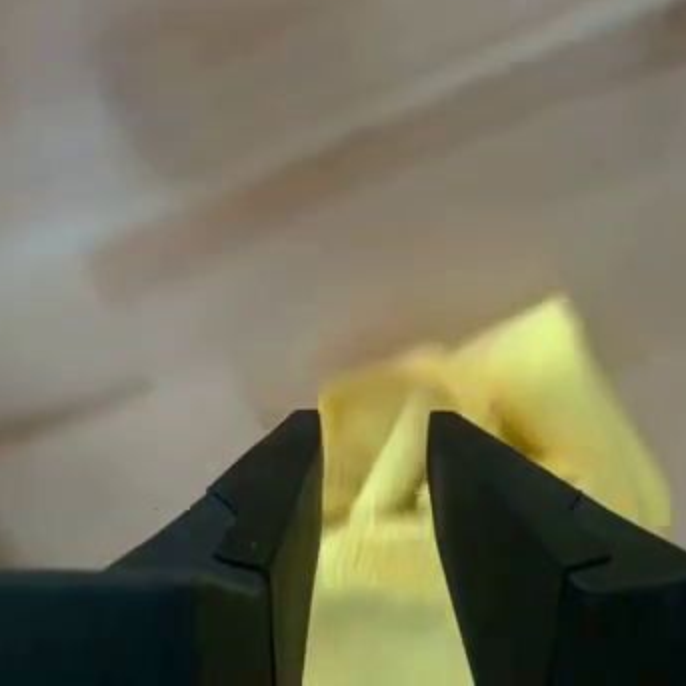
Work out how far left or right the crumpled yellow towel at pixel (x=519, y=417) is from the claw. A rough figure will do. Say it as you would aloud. Right: thirty-nine millimetres
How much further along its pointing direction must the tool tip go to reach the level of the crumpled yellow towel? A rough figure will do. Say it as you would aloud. Fifty-one millimetres
